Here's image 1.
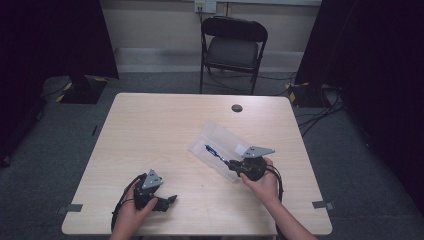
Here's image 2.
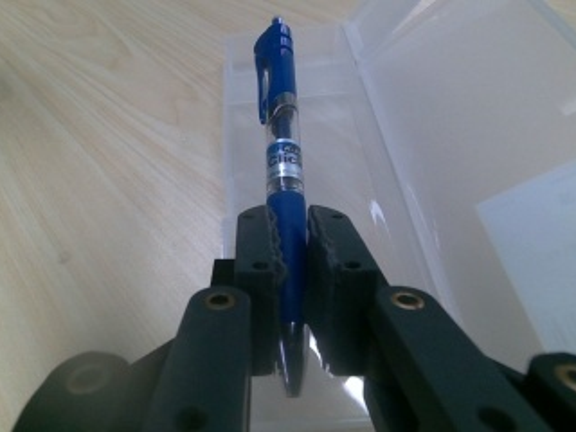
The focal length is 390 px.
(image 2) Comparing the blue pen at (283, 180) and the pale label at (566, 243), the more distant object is the pale label.
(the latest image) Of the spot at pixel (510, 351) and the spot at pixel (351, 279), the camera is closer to the spot at pixel (351, 279).
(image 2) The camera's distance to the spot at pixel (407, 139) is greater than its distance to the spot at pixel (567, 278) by 8.4 cm.
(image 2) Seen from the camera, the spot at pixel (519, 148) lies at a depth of 15.6 cm.
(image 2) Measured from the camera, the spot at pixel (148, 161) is 20.0 cm away.
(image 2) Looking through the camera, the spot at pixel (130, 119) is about 22.1 cm away.
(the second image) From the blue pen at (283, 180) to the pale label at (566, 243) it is 8.6 cm.
